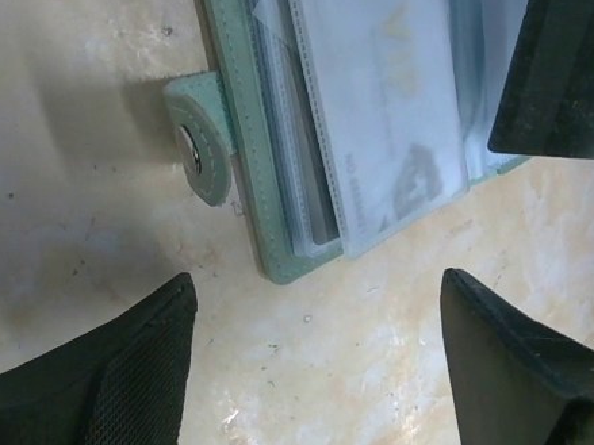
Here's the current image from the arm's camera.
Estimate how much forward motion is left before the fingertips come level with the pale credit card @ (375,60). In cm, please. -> 5.4 cm
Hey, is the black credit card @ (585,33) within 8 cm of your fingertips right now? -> no
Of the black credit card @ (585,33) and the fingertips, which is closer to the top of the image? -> the black credit card @ (585,33)
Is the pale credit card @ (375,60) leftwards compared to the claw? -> no
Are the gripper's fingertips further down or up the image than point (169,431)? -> up
